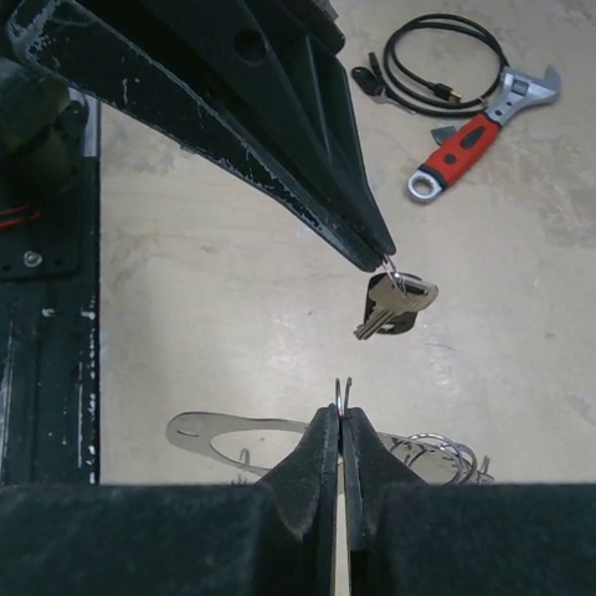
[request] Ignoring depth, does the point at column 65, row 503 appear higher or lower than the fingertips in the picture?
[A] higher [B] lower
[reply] B
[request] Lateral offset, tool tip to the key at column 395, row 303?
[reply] 19 millimetres to the right
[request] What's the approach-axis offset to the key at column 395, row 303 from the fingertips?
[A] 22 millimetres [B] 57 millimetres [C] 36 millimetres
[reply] B
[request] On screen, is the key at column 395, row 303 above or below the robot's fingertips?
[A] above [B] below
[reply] A
